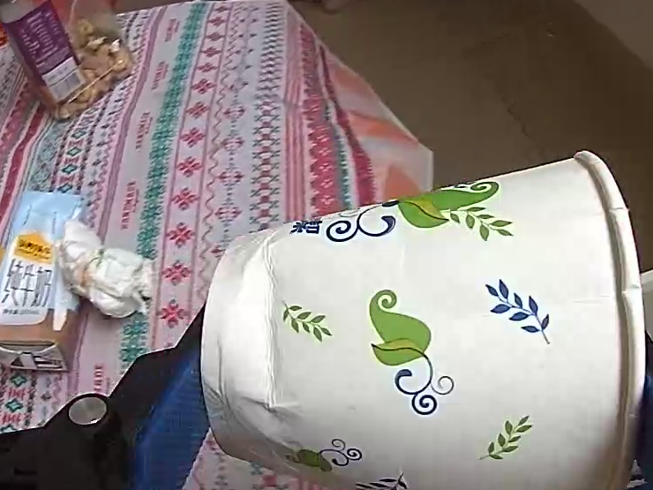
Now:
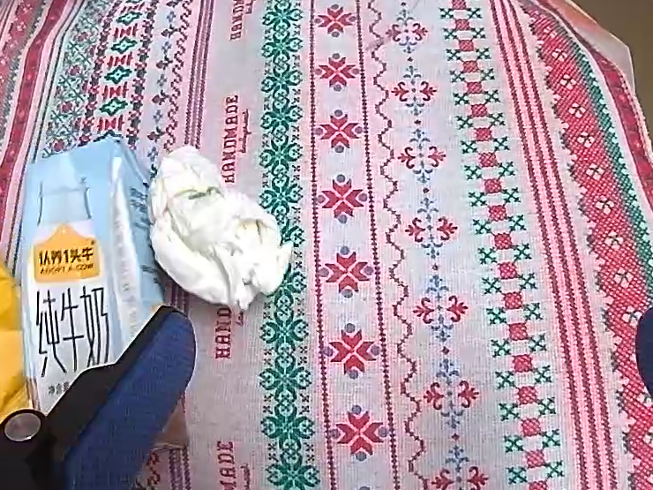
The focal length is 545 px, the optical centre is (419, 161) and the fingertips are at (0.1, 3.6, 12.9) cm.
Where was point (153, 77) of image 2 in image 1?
[89, 171]
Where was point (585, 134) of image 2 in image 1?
[327, 197]
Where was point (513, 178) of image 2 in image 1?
[277, 223]
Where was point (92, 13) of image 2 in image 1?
[56, 131]
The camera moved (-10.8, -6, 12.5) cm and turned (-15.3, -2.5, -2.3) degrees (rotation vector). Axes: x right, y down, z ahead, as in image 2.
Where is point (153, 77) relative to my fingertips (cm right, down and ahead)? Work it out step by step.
Same point in image 1: (89, 171)
Lens distortion: too large to triangulate
Depth: about 23.6 cm
Right of the camera: about -12.7 cm
Down from the camera: about -4.0 cm
From the fingertips = (right, down, depth) - fingertips = (-12.7, -4.0, 23.6) - (0.1, 3.6, 12.9) = (-12.8, -7.6, 10.7) cm
Between the fingers? no
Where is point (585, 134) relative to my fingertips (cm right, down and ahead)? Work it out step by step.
Same point in image 1: (327, 197)
Lens distortion: small
Corrected for the turn = (327, 197) rotated by (15.3, 2.5, 2.3) degrees = (351, 47)
Disparity in x = 351 - 585 = -234 px
Pixels from centre = 351 - 419 = -68 px
Depth = (focal length * move right - pixels from centre * move ahead) / disparity = (545 * (-10.8) - (-68) * 12.5) / (-234) = (-5886 - (-850)) / (-234) = -5036 / (-234) = 21.5 cm
Right of the camera: about 6.8 cm
Down from the camera: about -1.1 cm
From the fingertips = (right, down, depth) - fingertips = (6.8, -1.1, 21.5) - (0.1, 3.6, 12.9) = (6.7, -4.7, 8.6) cm
Between the fingers? no
